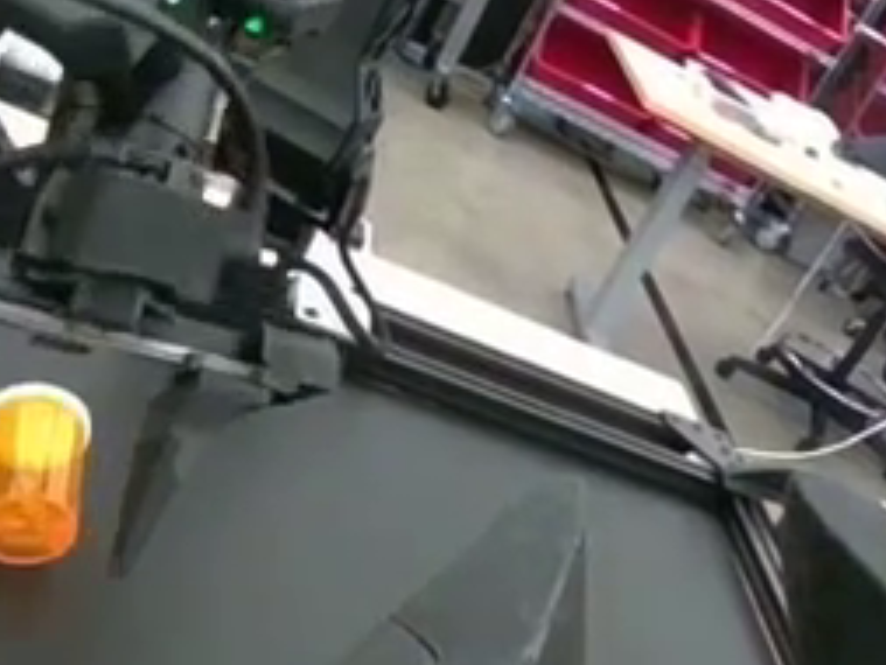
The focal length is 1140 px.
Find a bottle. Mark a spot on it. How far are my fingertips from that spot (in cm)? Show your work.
Where the fingertips would meet: pixel (683, 516), depth ≈ 10.9 cm
Bottle: pixel (29, 474), depth ≈ 44.1 cm
Ahead = object depth − fingertip depth = 44.1 − 10.9 = 33.2 cm
Right of the fingertips ≈ -22.3 cm
Down from the fingertips ≈ 4.1 cm
Straight-line distance = √(ahead² + right² + down²) = √(33.2² + (-22.3)² + 4.1²) = 40.2 cm
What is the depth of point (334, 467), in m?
0.621
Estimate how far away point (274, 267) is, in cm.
67.6
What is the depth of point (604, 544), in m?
0.692
